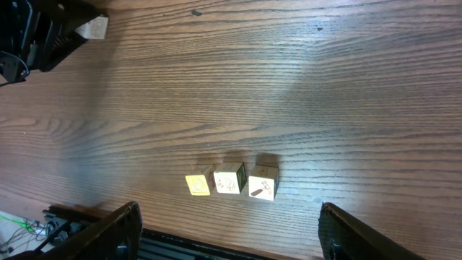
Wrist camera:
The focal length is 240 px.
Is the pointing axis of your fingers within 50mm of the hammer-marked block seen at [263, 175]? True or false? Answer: false
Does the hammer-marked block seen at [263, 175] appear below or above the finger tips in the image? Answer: above
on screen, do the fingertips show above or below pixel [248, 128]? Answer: below
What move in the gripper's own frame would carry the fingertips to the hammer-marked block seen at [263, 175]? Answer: 40mm to the right, then 92mm down, then 155mm forward
